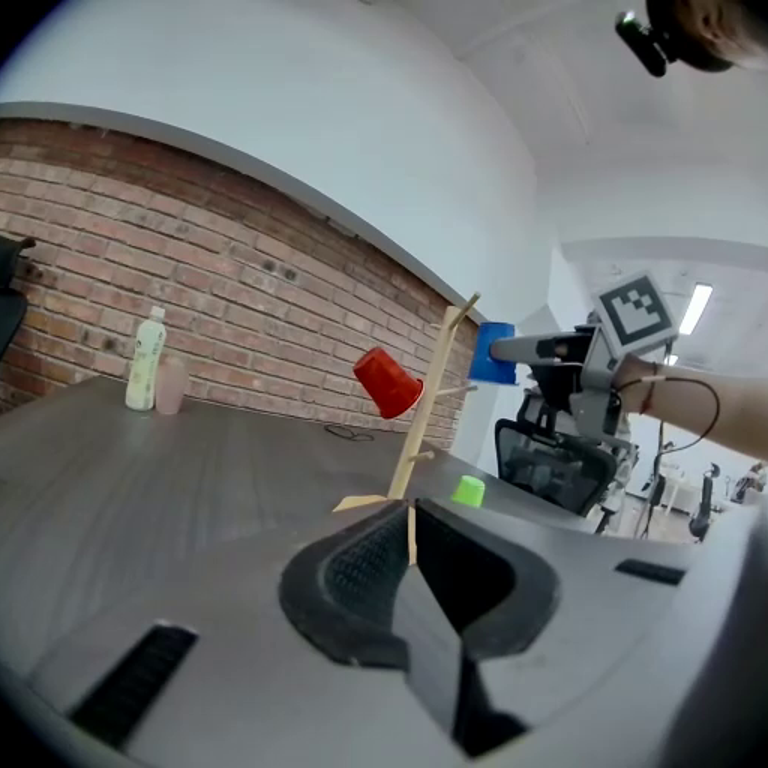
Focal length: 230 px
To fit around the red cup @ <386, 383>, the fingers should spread 4.9cm.
